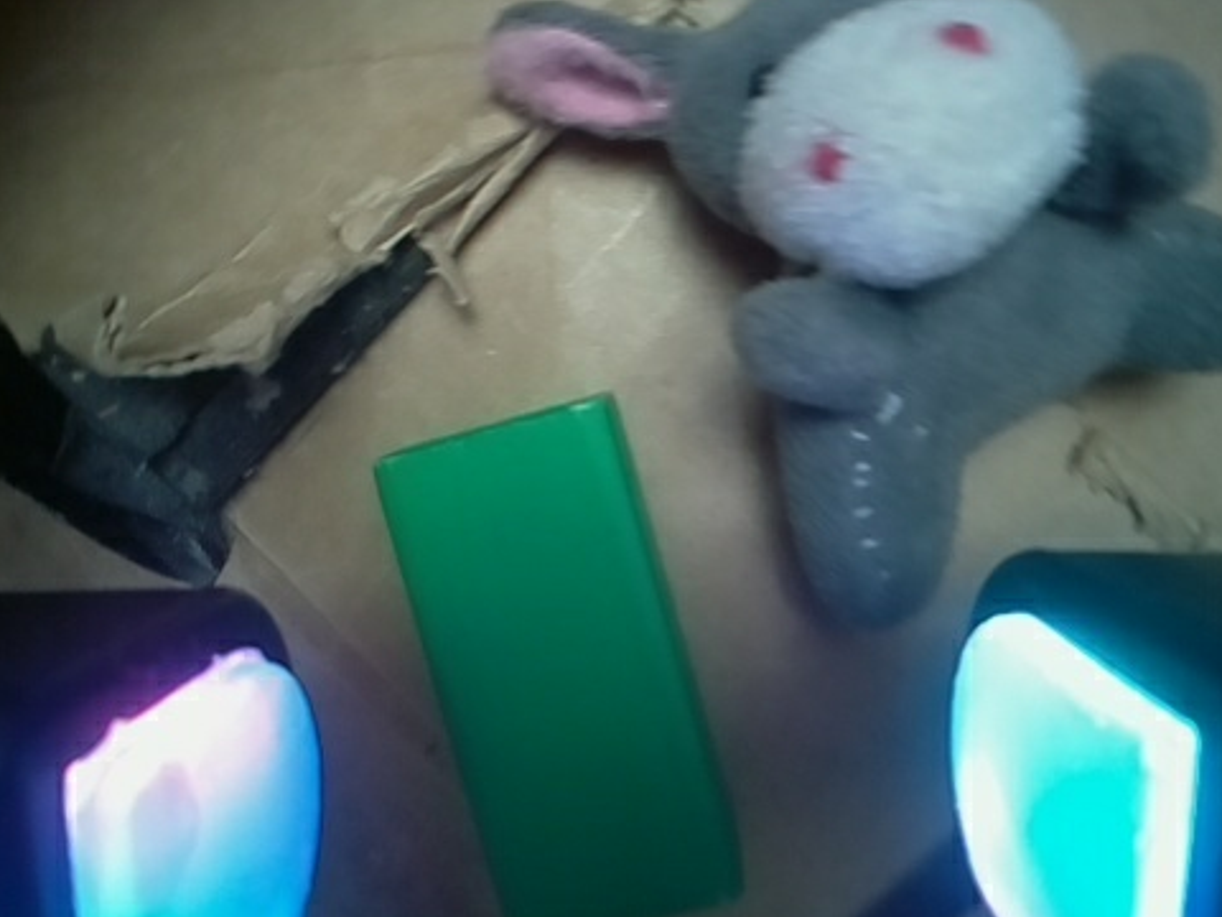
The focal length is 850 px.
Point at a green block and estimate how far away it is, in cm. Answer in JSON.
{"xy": [528, 551], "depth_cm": 9.9}
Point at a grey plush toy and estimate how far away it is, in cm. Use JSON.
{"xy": [889, 118], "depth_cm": 7.1}
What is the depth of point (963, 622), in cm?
10.8
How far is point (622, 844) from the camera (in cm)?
9.7
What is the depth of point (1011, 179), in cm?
7.1
